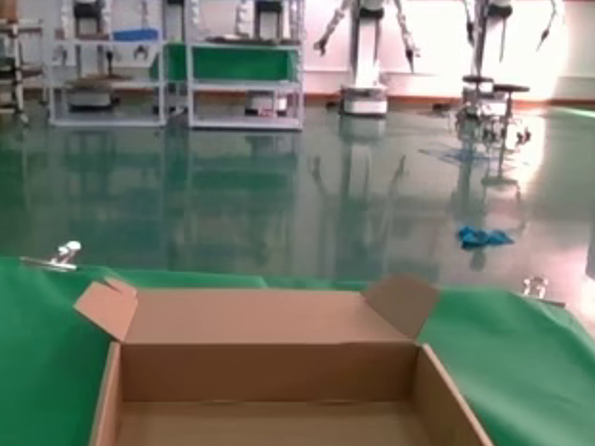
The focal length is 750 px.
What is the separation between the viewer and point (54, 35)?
16.835 ft

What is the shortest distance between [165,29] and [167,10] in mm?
148

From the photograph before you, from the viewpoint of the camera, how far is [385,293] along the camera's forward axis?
0.693m

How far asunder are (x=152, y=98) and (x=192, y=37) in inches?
23.96

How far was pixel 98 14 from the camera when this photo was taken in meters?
5.043

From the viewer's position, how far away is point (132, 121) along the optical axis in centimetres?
506.4

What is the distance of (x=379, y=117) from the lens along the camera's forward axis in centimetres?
568.4

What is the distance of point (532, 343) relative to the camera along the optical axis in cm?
73.1

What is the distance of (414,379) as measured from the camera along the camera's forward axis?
0.595 m

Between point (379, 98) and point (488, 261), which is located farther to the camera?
point (379, 98)

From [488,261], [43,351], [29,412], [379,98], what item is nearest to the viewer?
[29,412]

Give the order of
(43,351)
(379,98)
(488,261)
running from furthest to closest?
(379,98)
(488,261)
(43,351)

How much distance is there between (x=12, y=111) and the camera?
5.124m

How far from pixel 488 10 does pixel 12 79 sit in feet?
10.354

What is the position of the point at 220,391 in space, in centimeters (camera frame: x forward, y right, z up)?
(57.8, -6.0, -13.2)

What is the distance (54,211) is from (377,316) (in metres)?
2.946

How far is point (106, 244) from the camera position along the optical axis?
2.993 metres

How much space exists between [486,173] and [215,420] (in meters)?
4.026

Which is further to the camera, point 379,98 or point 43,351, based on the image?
point 379,98

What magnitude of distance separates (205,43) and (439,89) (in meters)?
1.836

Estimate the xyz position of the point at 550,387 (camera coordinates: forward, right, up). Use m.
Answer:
(0.644, 0.215, -0.141)

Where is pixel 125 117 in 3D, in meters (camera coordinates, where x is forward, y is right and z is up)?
(5.202, -1.200, 0.726)
